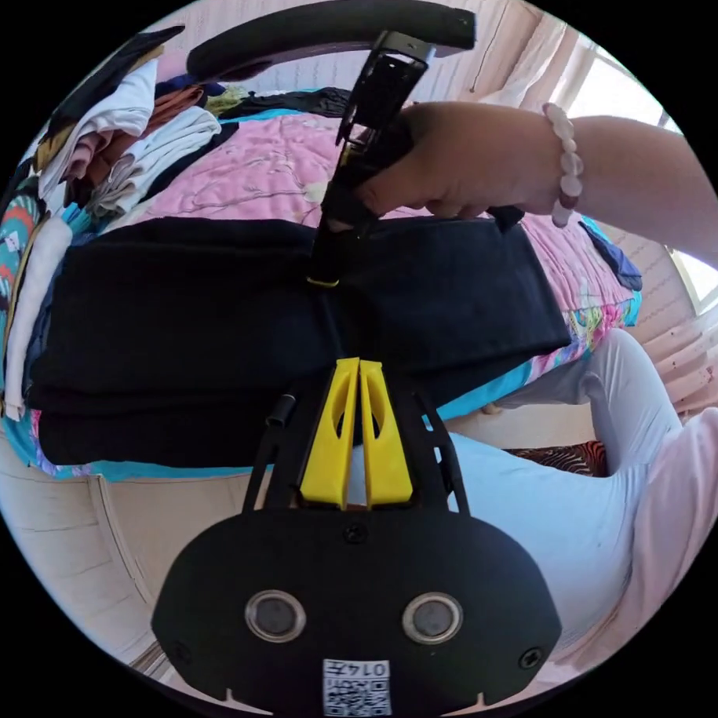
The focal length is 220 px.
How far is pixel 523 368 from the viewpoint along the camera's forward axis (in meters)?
0.325

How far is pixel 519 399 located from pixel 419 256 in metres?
0.832

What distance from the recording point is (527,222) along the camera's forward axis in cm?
38.7

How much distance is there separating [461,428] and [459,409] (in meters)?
0.784

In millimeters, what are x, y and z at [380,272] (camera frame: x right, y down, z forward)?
(23, -92, 225)

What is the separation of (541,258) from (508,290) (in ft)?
0.768

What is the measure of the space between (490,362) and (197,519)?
1178 mm

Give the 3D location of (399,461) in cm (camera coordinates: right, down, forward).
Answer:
(1.4, 3.5, 7.0)

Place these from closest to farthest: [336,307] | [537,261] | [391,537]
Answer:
1. [391,537]
2. [336,307]
3. [537,261]

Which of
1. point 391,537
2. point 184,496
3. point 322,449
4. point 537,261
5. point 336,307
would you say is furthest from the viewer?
point 184,496

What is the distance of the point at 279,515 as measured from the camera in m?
0.049

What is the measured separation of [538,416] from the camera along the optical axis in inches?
39.06

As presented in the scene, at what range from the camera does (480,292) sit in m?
0.240

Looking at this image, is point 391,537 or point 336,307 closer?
point 391,537

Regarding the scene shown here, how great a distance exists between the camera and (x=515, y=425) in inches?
37.81

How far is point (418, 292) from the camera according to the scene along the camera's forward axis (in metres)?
0.226

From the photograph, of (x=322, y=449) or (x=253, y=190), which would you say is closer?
(x=322, y=449)

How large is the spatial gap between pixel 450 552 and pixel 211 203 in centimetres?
44.2

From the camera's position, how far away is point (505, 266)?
0.258 metres

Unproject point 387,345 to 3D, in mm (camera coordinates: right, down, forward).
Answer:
(27, -13, 209)

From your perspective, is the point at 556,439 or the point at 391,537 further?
the point at 556,439

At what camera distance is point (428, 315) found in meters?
0.221
